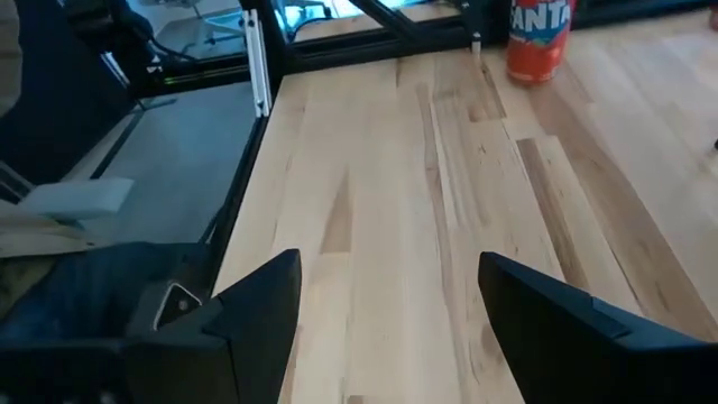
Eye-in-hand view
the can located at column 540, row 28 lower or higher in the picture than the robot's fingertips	higher
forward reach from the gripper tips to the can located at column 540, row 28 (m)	0.352
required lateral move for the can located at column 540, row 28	right
